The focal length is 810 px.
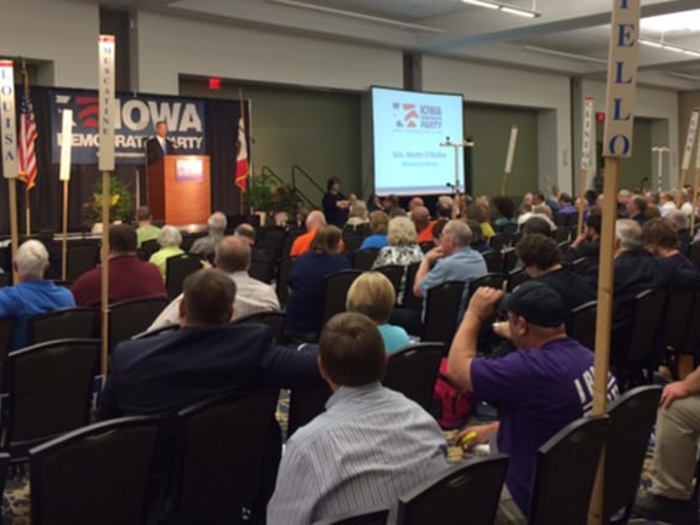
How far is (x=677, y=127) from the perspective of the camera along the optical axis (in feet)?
90.6

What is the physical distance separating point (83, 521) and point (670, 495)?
8.16ft

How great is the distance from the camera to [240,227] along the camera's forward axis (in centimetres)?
775

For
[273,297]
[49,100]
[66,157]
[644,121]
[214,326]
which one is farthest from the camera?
[644,121]

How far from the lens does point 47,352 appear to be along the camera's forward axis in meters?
3.24

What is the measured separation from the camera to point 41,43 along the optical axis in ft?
39.4

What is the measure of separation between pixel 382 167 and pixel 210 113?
4357 mm

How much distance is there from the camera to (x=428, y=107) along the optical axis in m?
17.6

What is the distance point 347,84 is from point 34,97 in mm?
6817

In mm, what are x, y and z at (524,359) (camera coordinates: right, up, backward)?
(573, -318, -2664)

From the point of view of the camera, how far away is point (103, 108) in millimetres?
4569

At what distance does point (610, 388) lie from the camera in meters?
2.98

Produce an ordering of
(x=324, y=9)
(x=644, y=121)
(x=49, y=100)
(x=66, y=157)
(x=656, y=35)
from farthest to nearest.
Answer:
(x=644, y=121), (x=656, y=35), (x=324, y=9), (x=49, y=100), (x=66, y=157)

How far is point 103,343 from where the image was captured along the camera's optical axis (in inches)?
158

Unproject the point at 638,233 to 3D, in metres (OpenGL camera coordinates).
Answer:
(1.79, 0.18, -5.04)

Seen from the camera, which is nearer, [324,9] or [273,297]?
[273,297]

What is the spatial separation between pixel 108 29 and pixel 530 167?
13066 mm

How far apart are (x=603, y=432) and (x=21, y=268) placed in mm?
3162

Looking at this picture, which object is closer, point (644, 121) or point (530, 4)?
point (530, 4)

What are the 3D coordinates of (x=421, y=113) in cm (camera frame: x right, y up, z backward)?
(154, 321, -1749)

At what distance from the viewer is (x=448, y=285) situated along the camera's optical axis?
205 inches

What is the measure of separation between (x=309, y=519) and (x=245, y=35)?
45.0 feet

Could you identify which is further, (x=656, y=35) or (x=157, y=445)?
(x=656, y=35)
